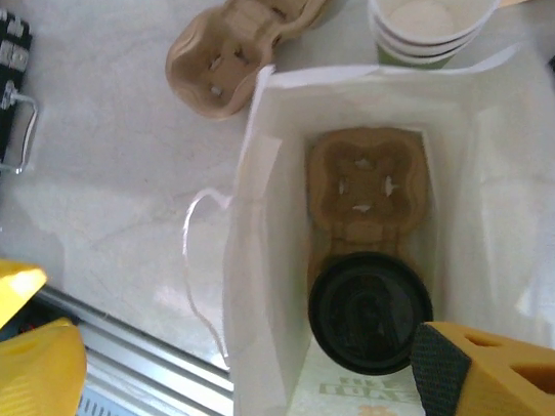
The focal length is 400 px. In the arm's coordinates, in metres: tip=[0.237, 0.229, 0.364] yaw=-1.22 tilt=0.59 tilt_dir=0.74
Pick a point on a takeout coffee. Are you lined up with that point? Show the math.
Takeout coffee: at (369, 312)
Going straight down, the gripper lands at: (328, 255)
Gap right in the picture ≈ 0.034 m
Gap up in the picture ≈ -0.034 m
Picture right, in the arm's axes = (cos(yaw), sin(yaw)) = (cos(-1.22), sin(-1.22)) = (0.344, -0.939)
Picture up, in the arm's axes = (-sin(yaw), cos(yaw)) = (0.939, 0.344)
Move = gap right · picture right + gap up · picture up = 0.034 · (0.344, -0.939) + (-0.034) · (0.939, 0.344) = (-0.020, -0.044) m
New position = tip + move = (0.237, 0.229) + (-0.020, -0.044) = (0.217, 0.185) m
Length of the move = √((-0.020)² + (-0.044)²) = 0.048 m
Lined up (within 0.02 m)? 0.048 ≥ 0.02, so no
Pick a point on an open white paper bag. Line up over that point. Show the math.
Open white paper bag: at (258, 255)
Going straight down, the gripper lands at: (328, 255)
Gap right in the picture ≈ -0.026 m
Gap up in the picture ≈ 0.013 m
Picture right, in the arm's axes = (cos(yaw), sin(yaw)) = (cos(-1.22), sin(-1.22)) = (0.344, -0.939)
Picture up, in the arm's axes = (-sin(yaw), cos(yaw)) = (0.939, 0.344)
Move = gap right · picture right + gap up · picture up = -0.026 · (0.344, -0.939) + 0.013 · (0.939, 0.344) = (0.003, 0.029) m
New position = tip + move = (0.237, 0.229) + (0.003, 0.029) = (0.240, 0.258) m
Length of the move = √(0.003² + 0.029²) = 0.029 m
Lined up before the move (within 0.02 m)? 0.029 ≥ 0.02, so no
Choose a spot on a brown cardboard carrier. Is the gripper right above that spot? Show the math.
Brown cardboard carrier: at (368, 183)
Going straight down, the gripper lands at: (328, 255)
Gap right in the picture ≈ 0.041 m
Gap up in the picture ≈ 0.070 m
Picture right, in the arm's axes = (cos(yaw), sin(yaw)) = (cos(-1.22), sin(-1.22)) = (0.344, -0.939)
Picture up, in the arm's axes = (-sin(yaw), cos(yaw)) = (0.939, 0.344)
Move = gap right · picture right + gap up · picture up = 0.041 · (0.344, -0.939) + 0.070 · (0.939, 0.344) = (0.080, -0.014) m
New position = tip + move = (0.237, 0.229) + (0.080, -0.014) = (0.317, 0.215) m
Length of the move = √(0.080² + (-0.014)²) = 0.081 m
Lined up (within 0.02 m)? 0.081 ≥ 0.02, so no
